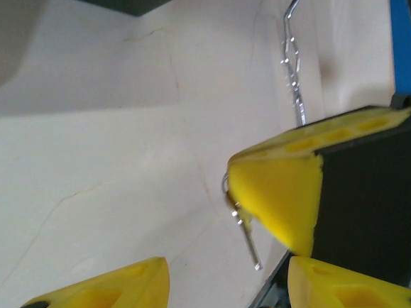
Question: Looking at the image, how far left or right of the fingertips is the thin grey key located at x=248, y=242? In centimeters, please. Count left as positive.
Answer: -1.9

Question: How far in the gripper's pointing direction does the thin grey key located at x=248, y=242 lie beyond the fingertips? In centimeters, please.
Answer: 12.3

